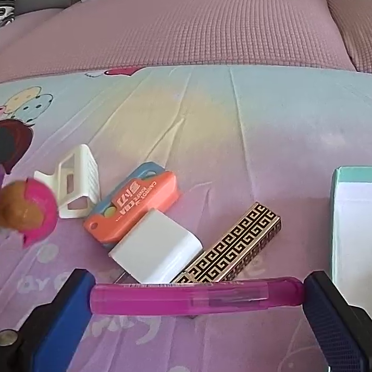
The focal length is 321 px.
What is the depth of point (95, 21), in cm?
55.7
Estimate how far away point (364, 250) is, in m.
0.17
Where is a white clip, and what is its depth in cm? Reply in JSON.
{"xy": [78, 178], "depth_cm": 22.0}
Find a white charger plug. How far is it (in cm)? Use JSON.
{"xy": [156, 246], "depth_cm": 18.2}
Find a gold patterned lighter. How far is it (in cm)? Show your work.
Pixel: (227, 251)
Edges: (217, 241), (243, 269)
Apparent size = √((243 - 217)² + (269 - 241)²) = 38 px
Physical size ≈ 2.2 cm
Distance = focal length · physical size / apparent size = 321 · 2.2 / 38 = 18.6 cm
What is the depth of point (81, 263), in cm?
20.8
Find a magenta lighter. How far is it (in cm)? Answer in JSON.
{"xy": [198, 296], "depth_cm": 10.6}
